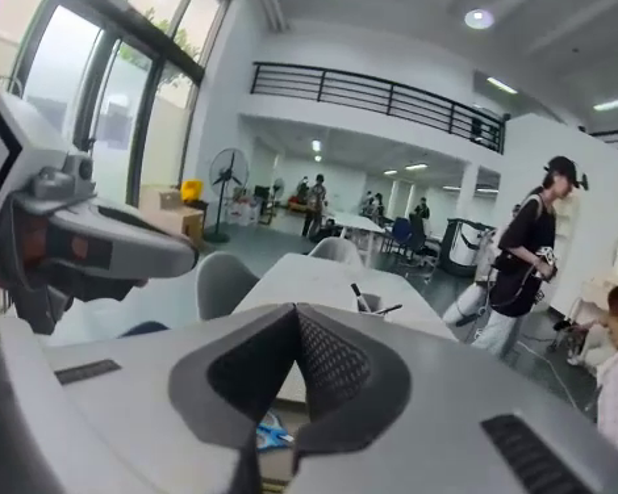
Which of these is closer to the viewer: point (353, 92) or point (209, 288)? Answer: Point (209, 288).
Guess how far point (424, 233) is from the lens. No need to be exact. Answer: Approx. 266 cm.
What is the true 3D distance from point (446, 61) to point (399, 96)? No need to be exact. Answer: Approx. 156 cm.
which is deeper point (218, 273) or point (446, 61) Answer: Point (446, 61).
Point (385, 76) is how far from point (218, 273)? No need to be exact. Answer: Approx. 449 cm.
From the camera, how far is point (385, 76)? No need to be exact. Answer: Approx. 289 cm.
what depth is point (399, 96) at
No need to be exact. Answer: Approx. 300 cm.
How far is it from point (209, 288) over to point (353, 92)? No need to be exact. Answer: Approx. 414 cm.
